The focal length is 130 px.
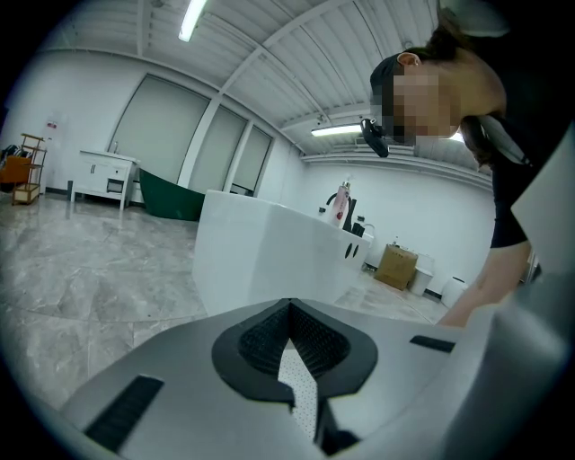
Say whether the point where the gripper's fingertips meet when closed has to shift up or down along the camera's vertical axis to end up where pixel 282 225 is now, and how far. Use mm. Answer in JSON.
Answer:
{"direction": "up", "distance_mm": 66}

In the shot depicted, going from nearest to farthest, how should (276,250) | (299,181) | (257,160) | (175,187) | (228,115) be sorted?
1. (276,250)
2. (175,187)
3. (228,115)
4. (257,160)
5. (299,181)

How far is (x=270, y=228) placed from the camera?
1.064 feet

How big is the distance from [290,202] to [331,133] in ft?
8.228

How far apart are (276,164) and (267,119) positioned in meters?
1.278

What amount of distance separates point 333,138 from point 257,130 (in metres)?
2.112

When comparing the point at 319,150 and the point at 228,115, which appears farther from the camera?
the point at 319,150

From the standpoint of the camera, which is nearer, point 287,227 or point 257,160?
point 287,227

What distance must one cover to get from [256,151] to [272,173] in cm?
78.5

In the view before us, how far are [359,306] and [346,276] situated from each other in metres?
0.380

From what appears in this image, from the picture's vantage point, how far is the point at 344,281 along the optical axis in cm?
105.4

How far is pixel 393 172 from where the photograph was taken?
2836mm

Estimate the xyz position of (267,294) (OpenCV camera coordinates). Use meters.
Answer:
(-0.065, 0.192, 0.385)

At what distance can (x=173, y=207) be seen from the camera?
1.854m

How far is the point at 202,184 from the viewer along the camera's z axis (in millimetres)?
2718

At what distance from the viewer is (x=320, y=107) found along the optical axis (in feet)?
6.689

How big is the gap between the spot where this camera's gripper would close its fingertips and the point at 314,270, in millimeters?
478

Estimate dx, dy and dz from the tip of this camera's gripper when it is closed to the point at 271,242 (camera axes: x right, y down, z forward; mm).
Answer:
(-51, -24, 230)

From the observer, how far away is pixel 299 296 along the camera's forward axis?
21.15 inches

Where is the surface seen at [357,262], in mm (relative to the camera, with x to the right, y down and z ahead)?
(649, 305, 1192)

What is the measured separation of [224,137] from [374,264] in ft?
15.623

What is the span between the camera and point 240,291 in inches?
13.92

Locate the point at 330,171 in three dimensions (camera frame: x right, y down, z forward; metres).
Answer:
(1.314, -1.892, 4.003)

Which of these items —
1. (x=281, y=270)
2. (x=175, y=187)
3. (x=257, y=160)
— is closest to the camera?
(x=281, y=270)

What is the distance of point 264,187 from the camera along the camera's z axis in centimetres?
374.5

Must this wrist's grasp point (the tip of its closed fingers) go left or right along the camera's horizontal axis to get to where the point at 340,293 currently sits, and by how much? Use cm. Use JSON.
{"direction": "right", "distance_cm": 44.2}

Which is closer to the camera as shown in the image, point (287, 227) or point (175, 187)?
point (287, 227)
